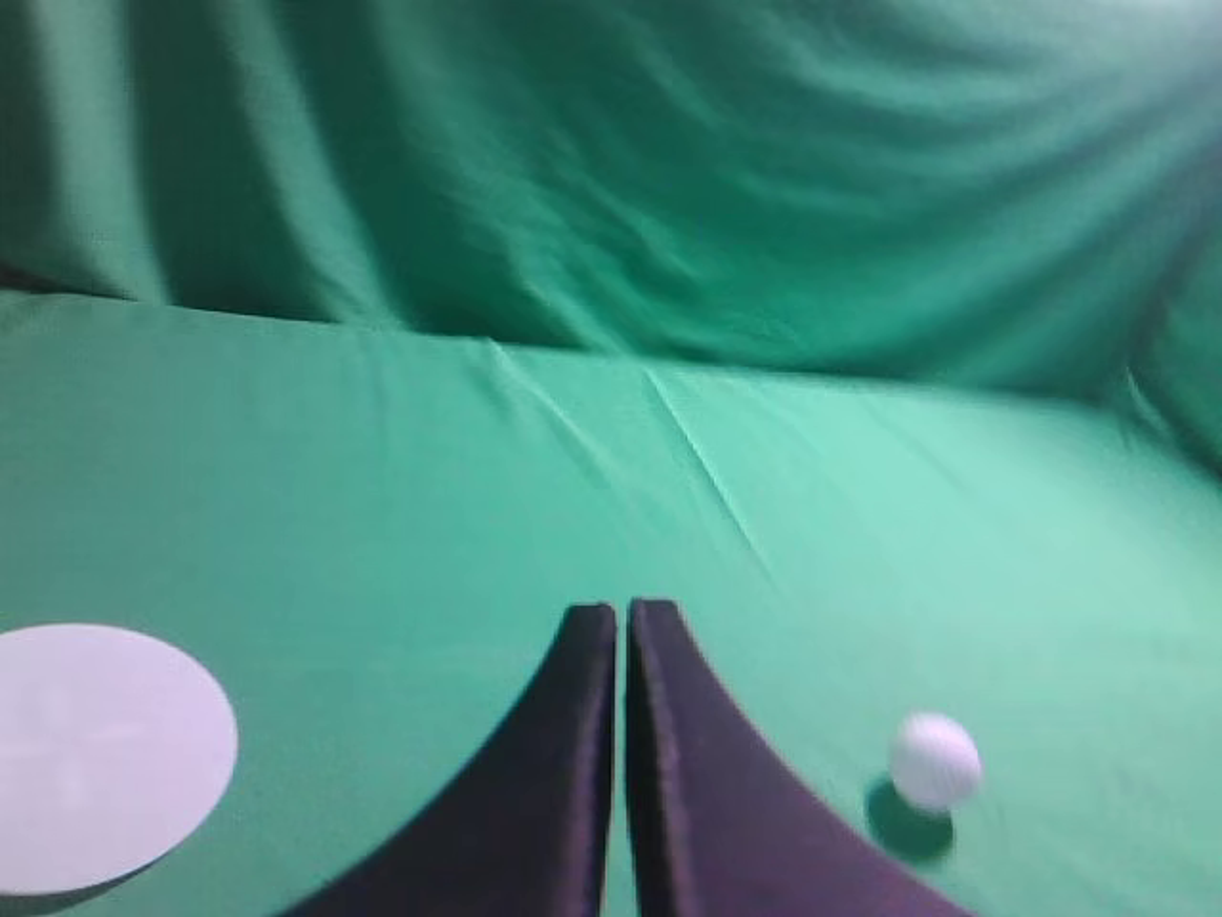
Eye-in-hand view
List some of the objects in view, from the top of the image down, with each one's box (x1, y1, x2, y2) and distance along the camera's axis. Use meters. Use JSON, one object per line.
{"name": "white round plate", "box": [0, 625, 239, 896], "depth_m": 0.353}
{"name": "white ball", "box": [890, 713, 983, 814], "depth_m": 0.408}

